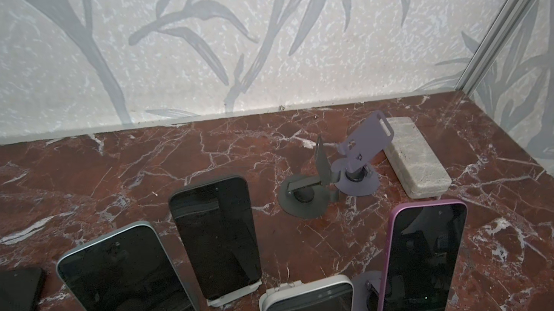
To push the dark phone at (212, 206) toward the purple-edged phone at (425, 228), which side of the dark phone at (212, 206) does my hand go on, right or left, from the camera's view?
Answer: left
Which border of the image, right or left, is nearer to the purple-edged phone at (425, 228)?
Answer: right
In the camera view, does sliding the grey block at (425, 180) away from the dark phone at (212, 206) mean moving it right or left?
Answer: right
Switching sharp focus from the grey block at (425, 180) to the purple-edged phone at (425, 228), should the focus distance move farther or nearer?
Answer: nearer
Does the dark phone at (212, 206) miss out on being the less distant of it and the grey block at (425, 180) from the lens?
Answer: no
